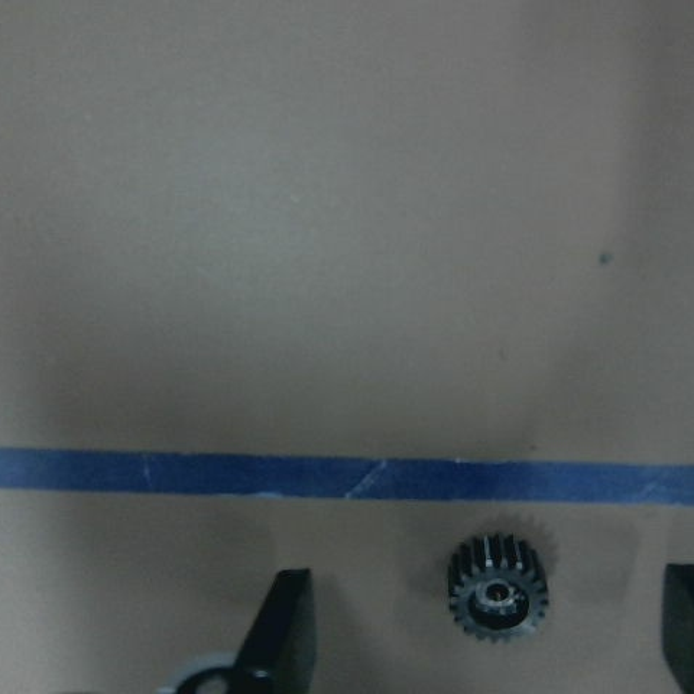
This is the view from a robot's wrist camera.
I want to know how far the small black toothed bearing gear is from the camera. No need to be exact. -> Around 15 cm
